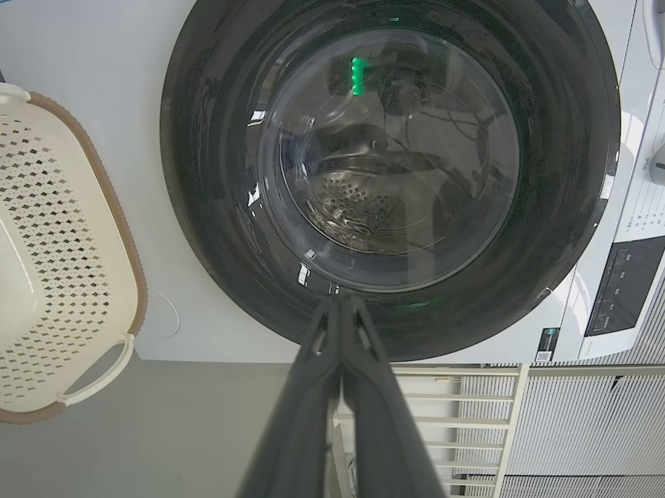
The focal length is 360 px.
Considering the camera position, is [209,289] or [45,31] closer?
[45,31]

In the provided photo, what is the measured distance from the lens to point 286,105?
0.373 m

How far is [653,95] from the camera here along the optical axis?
300 mm

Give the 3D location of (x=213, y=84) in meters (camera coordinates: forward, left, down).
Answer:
(0.333, 0.112, -0.155)

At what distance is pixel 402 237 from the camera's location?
16.40 inches

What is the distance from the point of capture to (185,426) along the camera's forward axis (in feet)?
2.378

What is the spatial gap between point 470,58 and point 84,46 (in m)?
0.387

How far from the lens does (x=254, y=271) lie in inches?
16.29

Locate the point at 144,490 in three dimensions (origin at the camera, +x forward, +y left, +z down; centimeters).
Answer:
(59.9, 31.8, 41.0)

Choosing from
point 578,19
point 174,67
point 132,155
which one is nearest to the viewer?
point 578,19

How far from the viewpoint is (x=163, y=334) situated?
0.548 meters

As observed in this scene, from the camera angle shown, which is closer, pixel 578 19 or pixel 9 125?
pixel 578 19

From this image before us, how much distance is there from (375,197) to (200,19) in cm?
24.0

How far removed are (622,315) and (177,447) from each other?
0.781 meters

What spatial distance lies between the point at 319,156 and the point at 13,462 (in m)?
0.490

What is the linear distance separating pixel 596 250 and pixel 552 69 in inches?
8.21

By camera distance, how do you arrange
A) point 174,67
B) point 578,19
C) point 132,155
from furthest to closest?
point 132,155
point 174,67
point 578,19

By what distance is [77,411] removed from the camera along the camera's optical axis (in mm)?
482

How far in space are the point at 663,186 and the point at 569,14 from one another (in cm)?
20.8

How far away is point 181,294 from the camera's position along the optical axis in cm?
50.3

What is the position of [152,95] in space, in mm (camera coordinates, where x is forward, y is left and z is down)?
(372, 188, -161)

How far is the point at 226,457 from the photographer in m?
0.883

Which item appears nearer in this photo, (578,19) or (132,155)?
(578,19)
